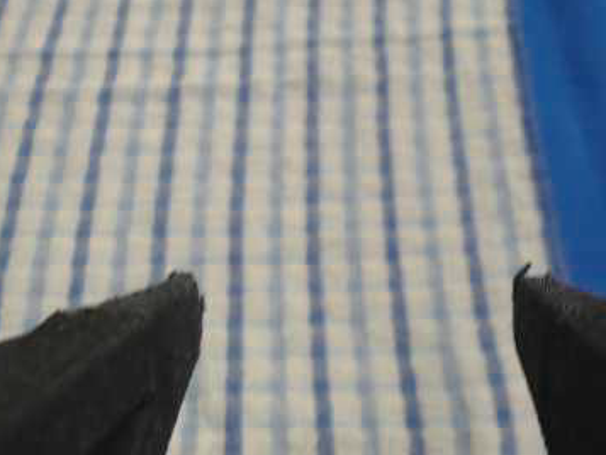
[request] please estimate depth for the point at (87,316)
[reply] Close to 5.4 inches.
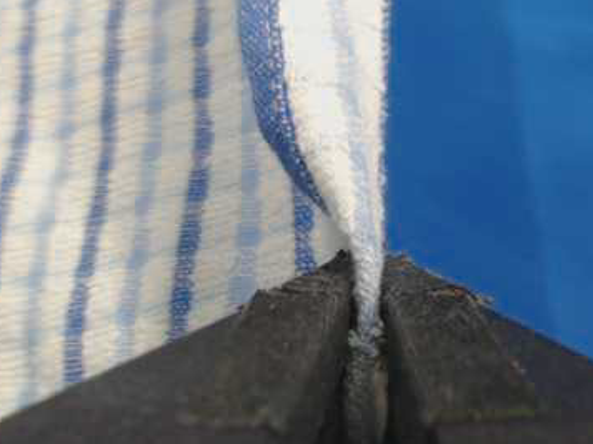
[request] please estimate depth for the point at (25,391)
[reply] Close to 9.1 inches.
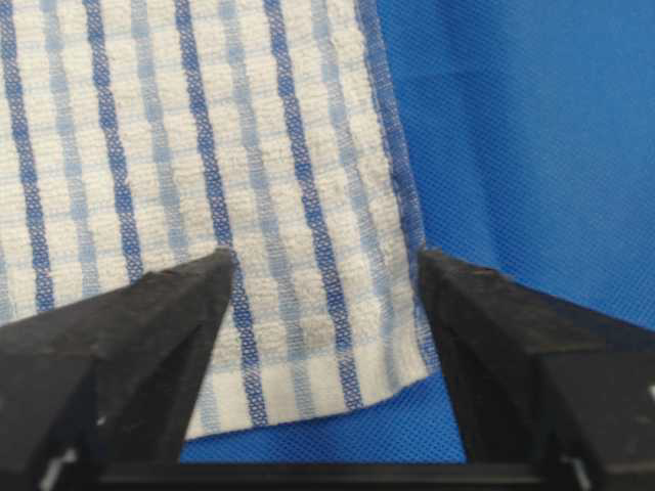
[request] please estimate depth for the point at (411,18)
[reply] Close to 7.3 inches.
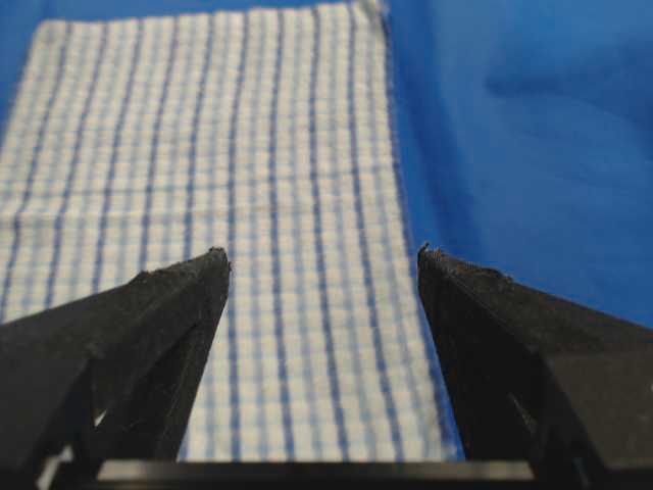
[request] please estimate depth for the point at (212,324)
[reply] Close to 6.0 inches.
